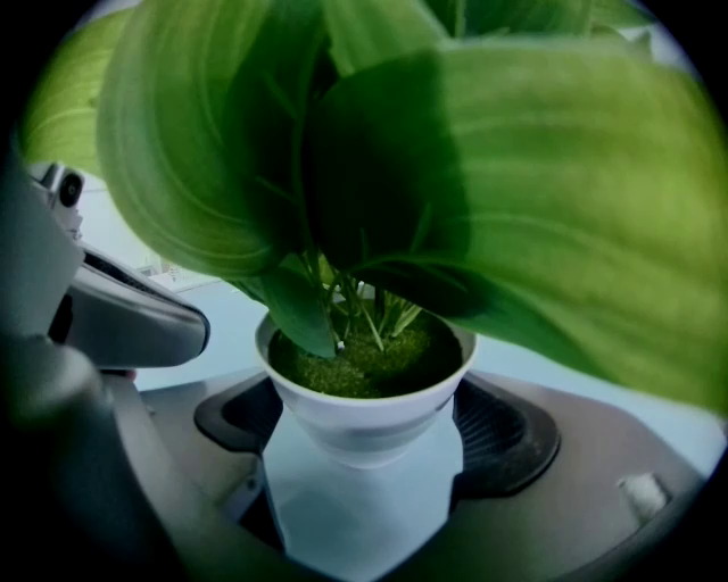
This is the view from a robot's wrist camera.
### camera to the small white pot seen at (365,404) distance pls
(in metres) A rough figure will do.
0.05 metres

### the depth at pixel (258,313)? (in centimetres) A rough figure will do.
30 centimetres

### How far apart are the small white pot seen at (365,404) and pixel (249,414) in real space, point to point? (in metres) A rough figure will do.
0.06 metres

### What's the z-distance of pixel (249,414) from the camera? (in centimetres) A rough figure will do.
6 centimetres

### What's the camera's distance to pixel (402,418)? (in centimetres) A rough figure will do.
6 centimetres

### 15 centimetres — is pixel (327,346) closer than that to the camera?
yes

